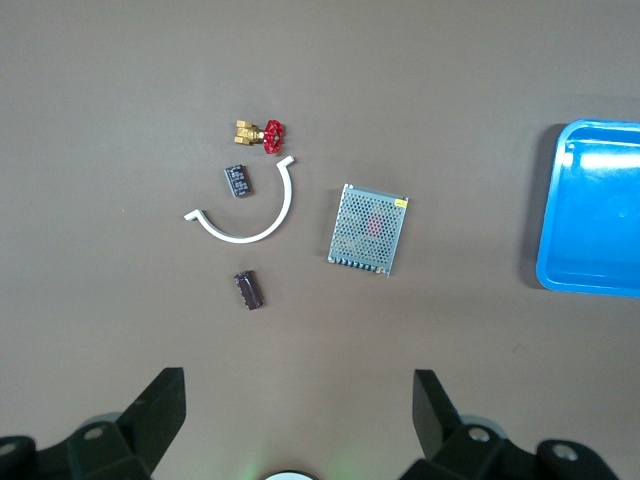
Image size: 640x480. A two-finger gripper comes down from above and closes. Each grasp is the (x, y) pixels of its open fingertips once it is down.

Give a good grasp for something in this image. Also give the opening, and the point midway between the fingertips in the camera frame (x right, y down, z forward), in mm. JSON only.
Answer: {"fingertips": [[237, 293], [261, 284]], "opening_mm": 44, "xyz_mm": [-123, 76, 653]}

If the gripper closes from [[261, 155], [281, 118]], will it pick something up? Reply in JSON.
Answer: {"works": true}

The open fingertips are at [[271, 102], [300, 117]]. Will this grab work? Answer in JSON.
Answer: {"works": false, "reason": "misses"}

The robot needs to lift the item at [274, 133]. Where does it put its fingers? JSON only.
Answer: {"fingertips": [[261, 137], [287, 139]]}

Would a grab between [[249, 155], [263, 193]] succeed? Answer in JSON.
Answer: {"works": false, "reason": "misses"}

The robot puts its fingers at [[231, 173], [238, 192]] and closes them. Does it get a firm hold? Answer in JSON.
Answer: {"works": false, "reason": "too_narrow"}

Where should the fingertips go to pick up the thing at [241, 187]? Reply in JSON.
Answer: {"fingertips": [[226, 185], [253, 176]]}

